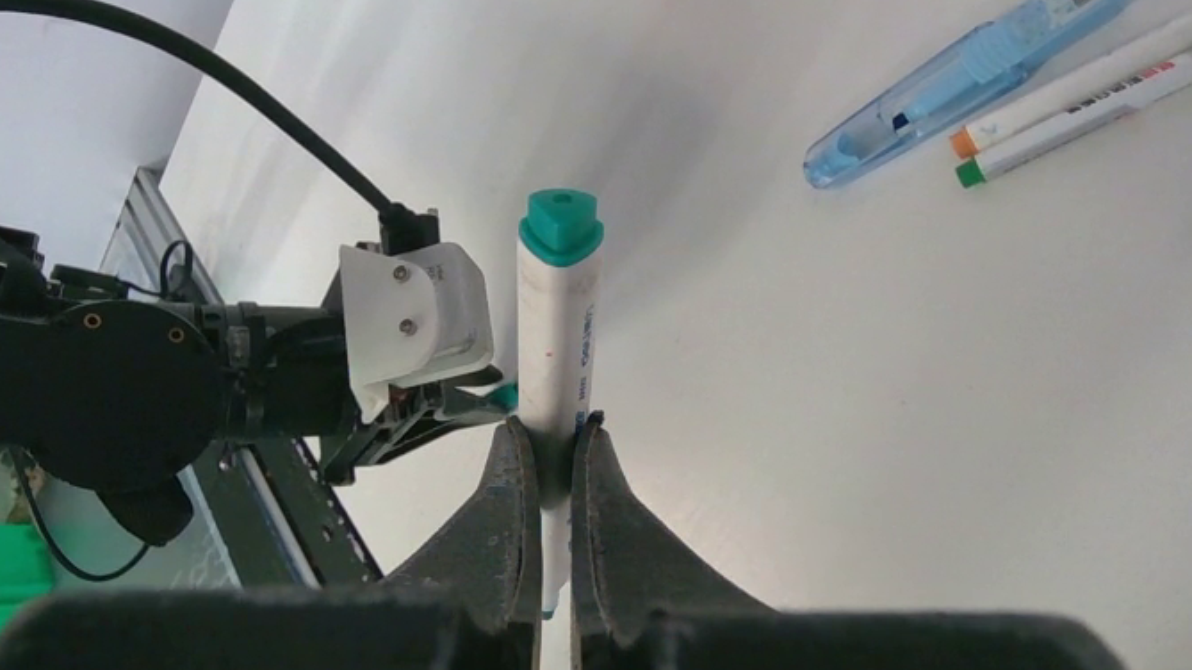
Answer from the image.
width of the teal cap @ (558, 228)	1.2 cm.
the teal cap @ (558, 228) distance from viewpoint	10.8 cm.
